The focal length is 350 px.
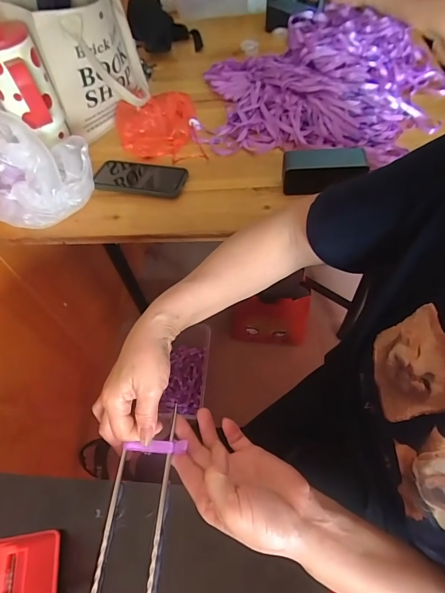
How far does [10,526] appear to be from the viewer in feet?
1.105

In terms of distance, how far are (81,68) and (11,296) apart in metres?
0.434

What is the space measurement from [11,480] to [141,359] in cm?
19.2

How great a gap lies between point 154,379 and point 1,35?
556mm

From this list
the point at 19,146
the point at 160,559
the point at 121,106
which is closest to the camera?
the point at 160,559

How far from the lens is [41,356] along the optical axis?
80.3 cm

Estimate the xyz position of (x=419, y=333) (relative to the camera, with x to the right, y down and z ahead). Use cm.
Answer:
(16.1, 3.1, 28.7)

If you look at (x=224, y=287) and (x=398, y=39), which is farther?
(x=398, y=39)

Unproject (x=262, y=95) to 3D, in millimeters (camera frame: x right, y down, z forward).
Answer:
(81, -404, 707)

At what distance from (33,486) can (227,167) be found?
0.563 meters

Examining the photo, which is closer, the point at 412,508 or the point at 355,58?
the point at 412,508

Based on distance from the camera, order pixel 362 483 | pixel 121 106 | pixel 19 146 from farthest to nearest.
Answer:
pixel 121 106 → pixel 19 146 → pixel 362 483

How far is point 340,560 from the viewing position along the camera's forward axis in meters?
0.279

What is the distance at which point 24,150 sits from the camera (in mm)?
568

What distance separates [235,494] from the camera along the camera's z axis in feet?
0.922

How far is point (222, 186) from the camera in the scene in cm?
62.2

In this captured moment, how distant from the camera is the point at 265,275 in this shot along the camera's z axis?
42.0 centimetres

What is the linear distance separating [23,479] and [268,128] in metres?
0.689

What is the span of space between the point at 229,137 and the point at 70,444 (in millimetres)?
816

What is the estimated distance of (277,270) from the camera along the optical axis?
42.5 cm

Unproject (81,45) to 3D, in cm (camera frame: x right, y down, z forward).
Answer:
(-23.3, -41.6, 58.2)

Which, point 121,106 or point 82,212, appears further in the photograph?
point 121,106

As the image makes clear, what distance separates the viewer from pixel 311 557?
0.277 m
